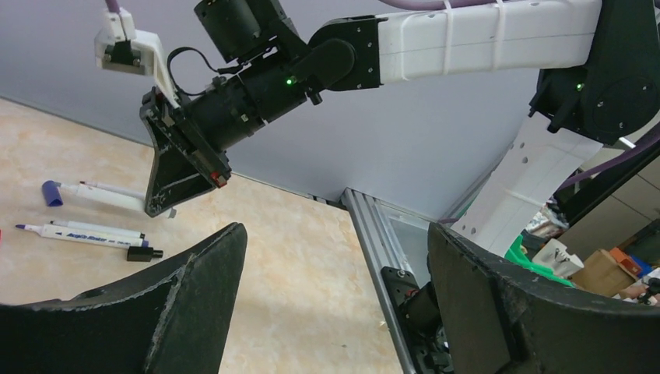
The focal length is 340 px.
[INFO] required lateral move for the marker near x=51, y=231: Left
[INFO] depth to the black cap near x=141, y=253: 354 mm
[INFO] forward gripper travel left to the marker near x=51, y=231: 94 mm
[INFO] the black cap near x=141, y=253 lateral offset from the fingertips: 206 mm left
